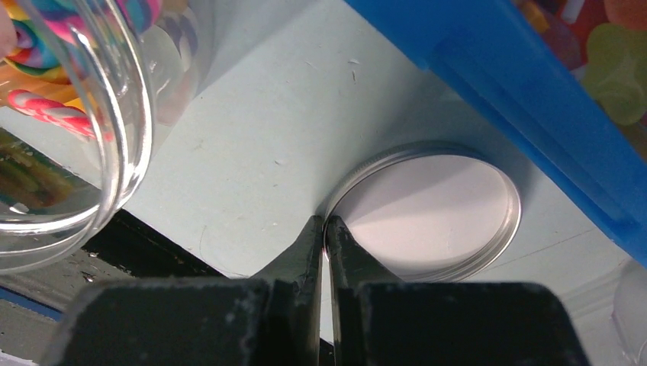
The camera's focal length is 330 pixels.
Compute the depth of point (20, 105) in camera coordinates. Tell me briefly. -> Approximately 81 mm.
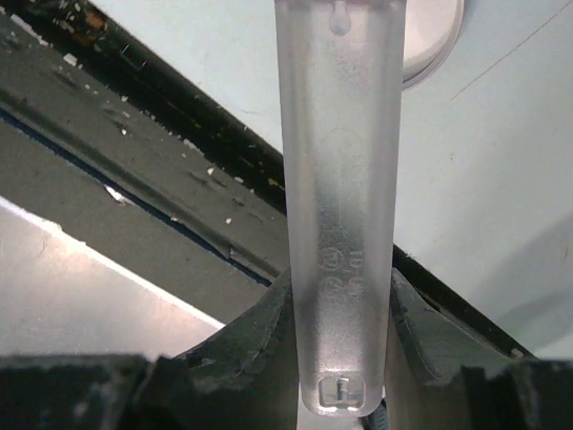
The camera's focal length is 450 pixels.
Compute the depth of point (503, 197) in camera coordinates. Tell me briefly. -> Approximately 279 mm.
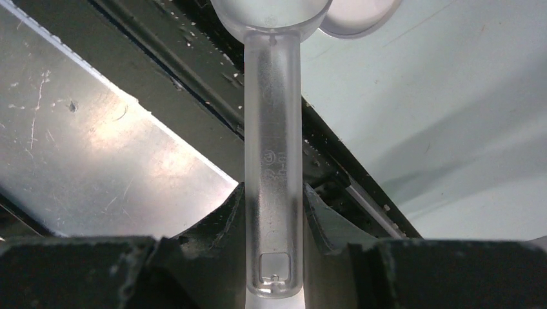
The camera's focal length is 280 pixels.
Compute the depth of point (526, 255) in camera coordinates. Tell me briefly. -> Approximately 33 mm.
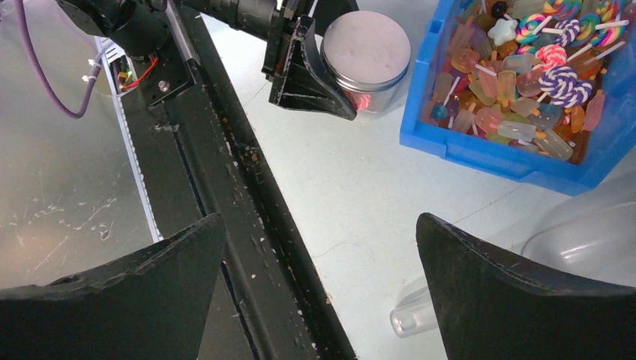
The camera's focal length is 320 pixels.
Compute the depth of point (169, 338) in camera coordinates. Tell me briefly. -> Approximately 97 mm.
